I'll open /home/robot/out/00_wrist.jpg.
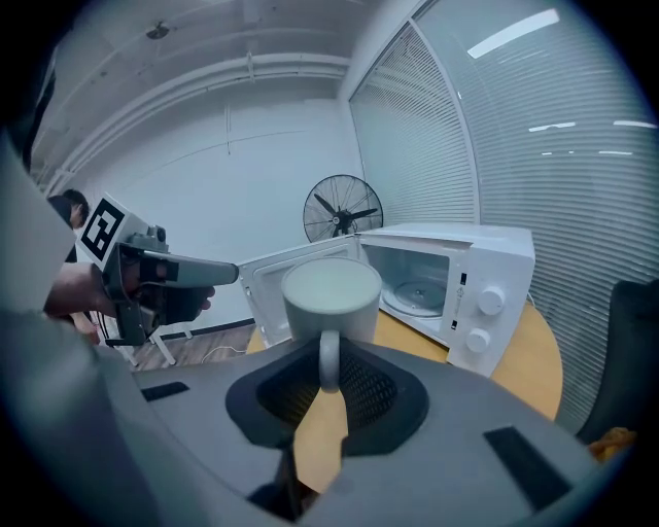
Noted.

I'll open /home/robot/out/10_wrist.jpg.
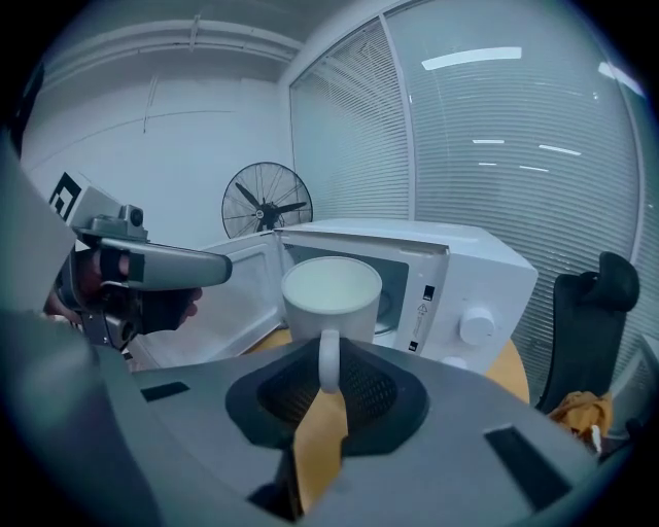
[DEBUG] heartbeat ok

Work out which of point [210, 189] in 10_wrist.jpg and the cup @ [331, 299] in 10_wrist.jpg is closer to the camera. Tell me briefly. It's the cup @ [331, 299] in 10_wrist.jpg.
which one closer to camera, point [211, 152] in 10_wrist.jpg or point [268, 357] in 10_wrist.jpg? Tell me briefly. Should be point [268, 357] in 10_wrist.jpg.
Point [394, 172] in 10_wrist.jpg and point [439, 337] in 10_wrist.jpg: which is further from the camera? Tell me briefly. Looks like point [394, 172] in 10_wrist.jpg.
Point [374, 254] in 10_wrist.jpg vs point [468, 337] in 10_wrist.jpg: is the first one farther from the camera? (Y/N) Y
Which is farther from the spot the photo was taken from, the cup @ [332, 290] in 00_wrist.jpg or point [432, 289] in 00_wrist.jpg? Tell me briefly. Point [432, 289] in 00_wrist.jpg is more distant.
